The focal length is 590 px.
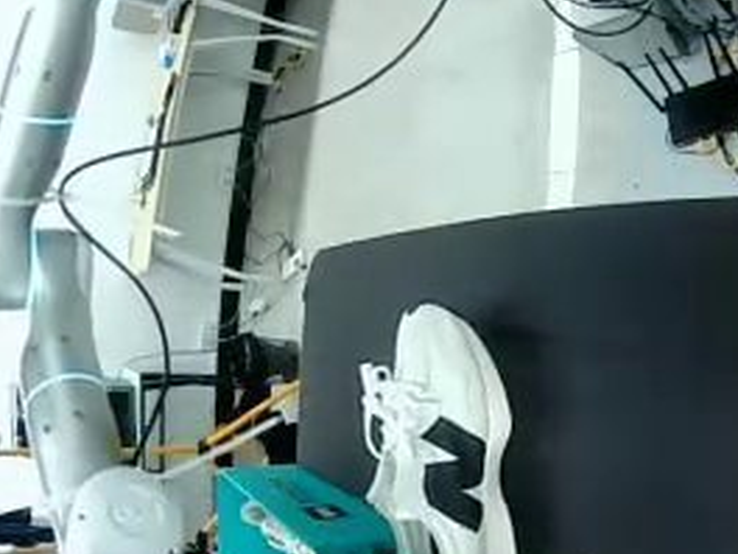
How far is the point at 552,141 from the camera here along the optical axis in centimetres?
160.0

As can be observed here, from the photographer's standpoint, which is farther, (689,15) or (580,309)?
(689,15)

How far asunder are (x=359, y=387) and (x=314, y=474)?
21.8 cm

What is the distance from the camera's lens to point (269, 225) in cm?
342.1

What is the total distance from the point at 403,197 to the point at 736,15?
1427 millimetres

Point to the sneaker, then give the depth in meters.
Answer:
(443, 460), 0.500 meters

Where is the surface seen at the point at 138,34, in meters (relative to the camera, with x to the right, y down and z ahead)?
(-1.494, -1.621, 3.399)

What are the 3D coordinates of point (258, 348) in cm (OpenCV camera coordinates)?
(-53.0, 32.8, 277.8)

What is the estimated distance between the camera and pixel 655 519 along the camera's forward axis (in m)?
0.45

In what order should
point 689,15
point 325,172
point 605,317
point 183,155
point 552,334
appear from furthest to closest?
1. point 183,155
2. point 325,172
3. point 689,15
4. point 552,334
5. point 605,317

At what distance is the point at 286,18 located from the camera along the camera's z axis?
378.4 cm

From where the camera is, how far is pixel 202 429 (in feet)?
11.48

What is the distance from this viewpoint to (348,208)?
2.62m

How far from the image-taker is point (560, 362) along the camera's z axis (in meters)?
0.58

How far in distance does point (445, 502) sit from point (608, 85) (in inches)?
51.28

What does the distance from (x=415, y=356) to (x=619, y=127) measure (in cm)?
110.3

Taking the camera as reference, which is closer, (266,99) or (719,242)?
(719,242)

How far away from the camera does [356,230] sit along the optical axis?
2542 mm
